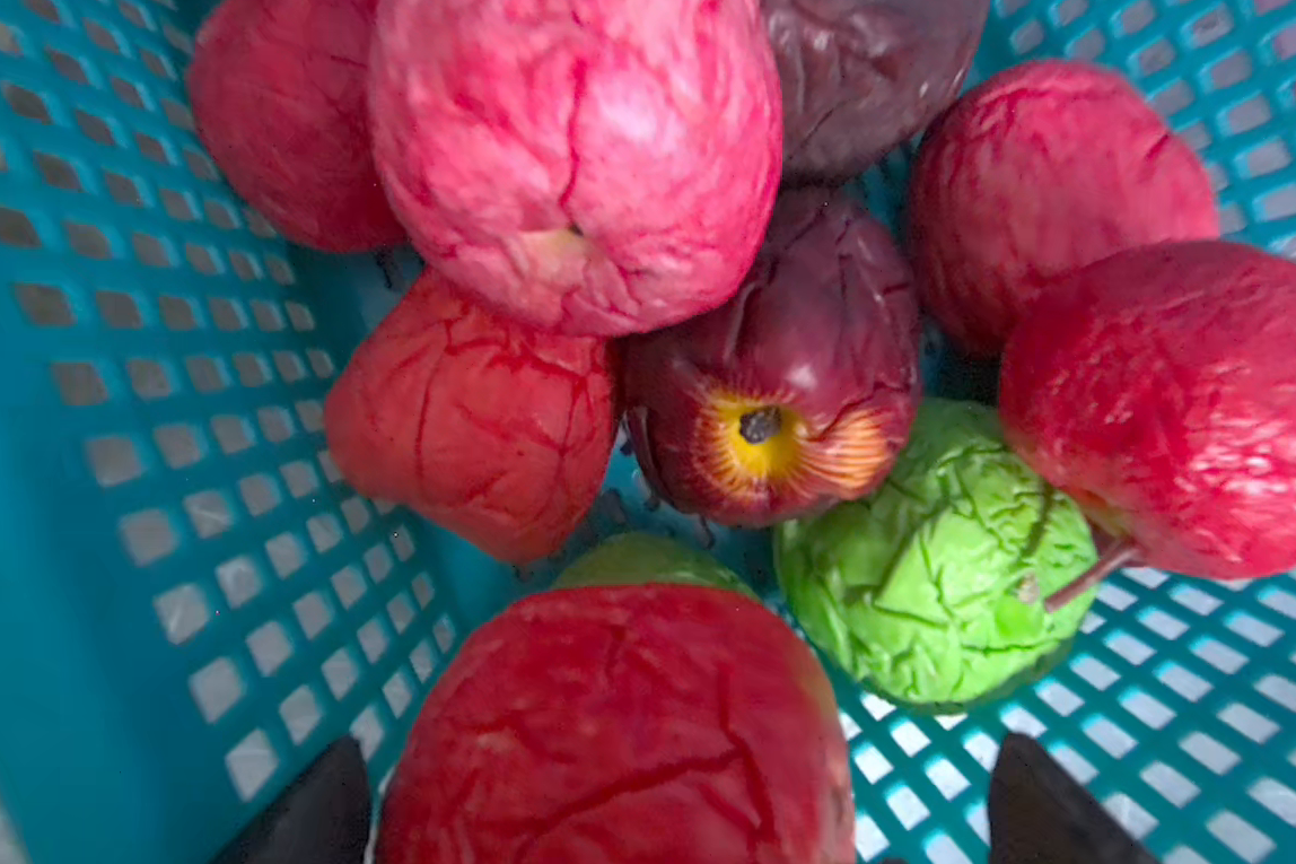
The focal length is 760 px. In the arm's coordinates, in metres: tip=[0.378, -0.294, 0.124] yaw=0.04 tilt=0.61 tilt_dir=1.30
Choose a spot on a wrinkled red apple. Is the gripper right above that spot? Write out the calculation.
Wrinkled red apple: at (611, 809)
Spot straight below the gripper: (689, 777)
Gap right in the picture ≈ -0.011 m
Gap up in the picture ≈ 0.001 m
Picture right, in the arm's axes = (cos(yaw), sin(yaw)) = (cos(0.04), sin(0.04)) = (0.999, 0.040)
Picture up, in the arm's axes = (-sin(yaw), cos(yaw)) = (-0.040, 0.999)
Move = gap right * picture right + gap up * picture up = -0.011 * (0.999, 0.040) + 0.001 * (-0.040, 0.999) = (-0.011, 0.001) m
Target = tip + move = (0.378, -0.294) + (-0.011, 0.001) = (0.367, -0.293) m
Length of the move = sqrt((-0.011)^2 + 0.001^2) = 0.011 m
Lined up (within 0.02 m)? 0.011 < 0.02, so yes
